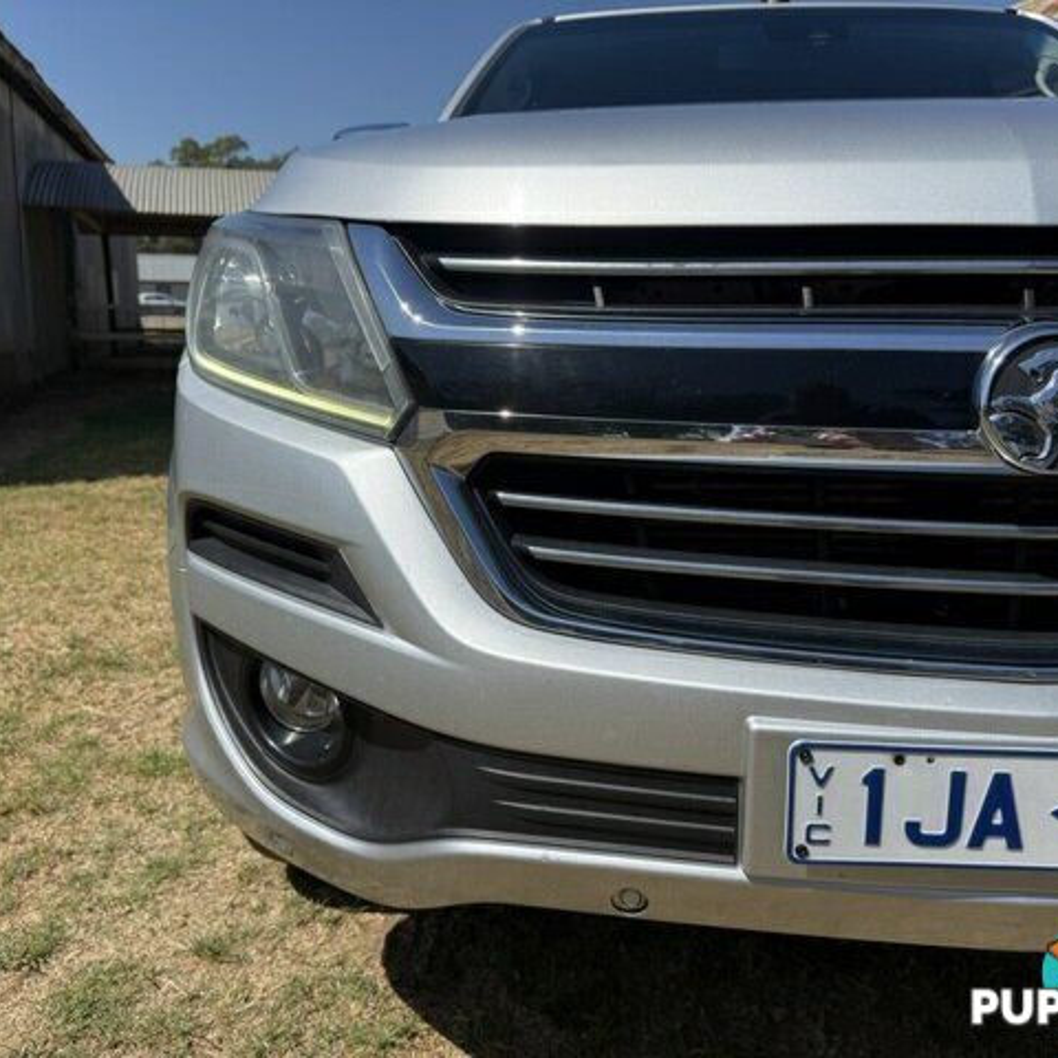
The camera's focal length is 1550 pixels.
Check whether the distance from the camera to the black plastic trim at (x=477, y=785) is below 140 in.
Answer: Yes
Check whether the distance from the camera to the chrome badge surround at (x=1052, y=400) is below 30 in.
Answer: No
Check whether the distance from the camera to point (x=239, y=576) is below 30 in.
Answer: No
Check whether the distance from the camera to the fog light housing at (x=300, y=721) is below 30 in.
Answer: No
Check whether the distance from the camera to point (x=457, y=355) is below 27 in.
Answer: No
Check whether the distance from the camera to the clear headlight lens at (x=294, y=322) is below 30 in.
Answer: No
